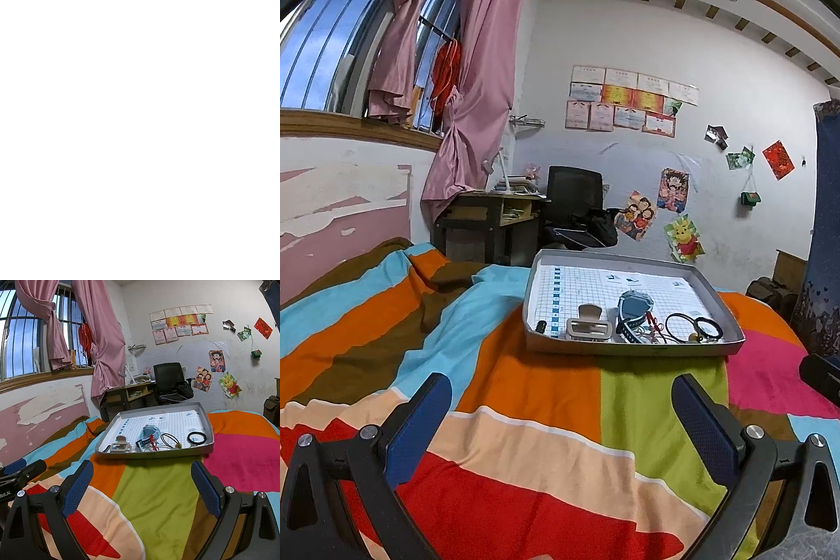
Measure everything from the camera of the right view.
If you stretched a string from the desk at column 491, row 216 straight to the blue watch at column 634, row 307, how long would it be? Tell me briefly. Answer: Looks like 91.5 cm.
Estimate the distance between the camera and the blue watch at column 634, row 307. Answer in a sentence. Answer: I'd say 40.3 cm.
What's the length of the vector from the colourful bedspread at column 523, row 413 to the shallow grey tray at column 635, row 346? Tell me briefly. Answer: Best guess: 16.4 cm.
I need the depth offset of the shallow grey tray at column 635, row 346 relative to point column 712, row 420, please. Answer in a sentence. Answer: The shallow grey tray at column 635, row 346 is farther by 25.9 cm.
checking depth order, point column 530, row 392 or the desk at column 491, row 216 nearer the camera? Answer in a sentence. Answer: Pretty sure it's point column 530, row 392.
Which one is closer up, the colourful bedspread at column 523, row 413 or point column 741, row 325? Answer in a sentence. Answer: The colourful bedspread at column 523, row 413 is closer.
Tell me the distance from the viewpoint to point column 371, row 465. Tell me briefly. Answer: Approximately 4.5 cm.
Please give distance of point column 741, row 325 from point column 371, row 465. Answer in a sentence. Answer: That's roughly 55.0 cm.
